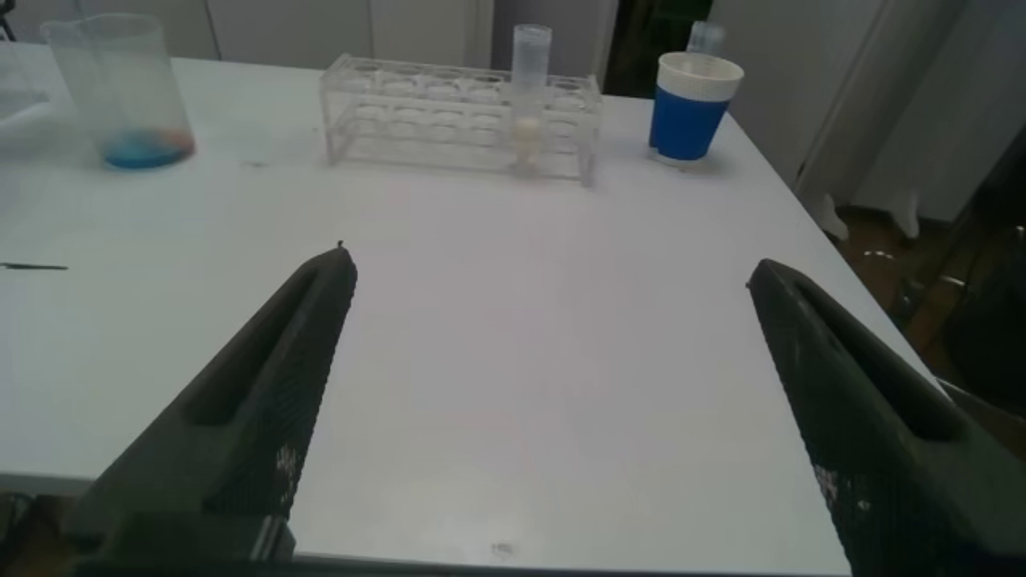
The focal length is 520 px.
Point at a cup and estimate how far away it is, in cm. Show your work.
Position in the image: (699, 77)
Edge pixels: (688, 162), (702, 56)
Size in the image = sqrt((702 - 688)**2 + (162 - 56)**2) = 107 px
Physical size ~ 9.8 cm
Depth = focal length * physical size / size in the image = 520 * 9.8 / 107 = 47.6 cm
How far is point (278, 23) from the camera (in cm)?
128.1
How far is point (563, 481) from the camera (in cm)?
24.9
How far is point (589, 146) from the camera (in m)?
0.46
